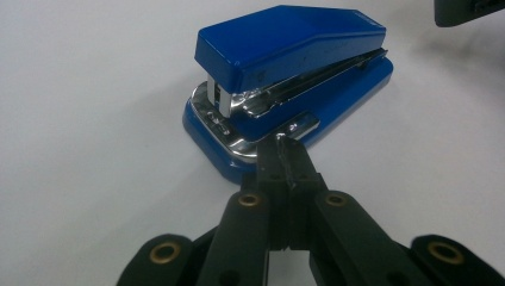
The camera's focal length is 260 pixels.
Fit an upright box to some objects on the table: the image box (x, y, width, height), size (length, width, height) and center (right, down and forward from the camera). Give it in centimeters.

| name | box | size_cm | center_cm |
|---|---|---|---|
| blue stapler | [183, 6, 210, 176] | [13.0, 4.4, 5.7] | [3.3, -3.4, 12.6] |

